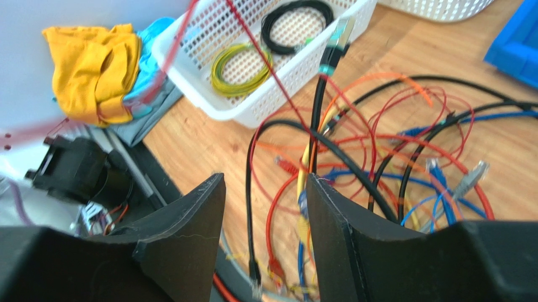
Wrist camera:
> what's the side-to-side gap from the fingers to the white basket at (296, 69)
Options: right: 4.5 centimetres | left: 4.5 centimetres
right: 4.5 centimetres
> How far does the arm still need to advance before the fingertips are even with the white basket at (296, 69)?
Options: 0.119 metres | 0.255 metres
0.255 metres
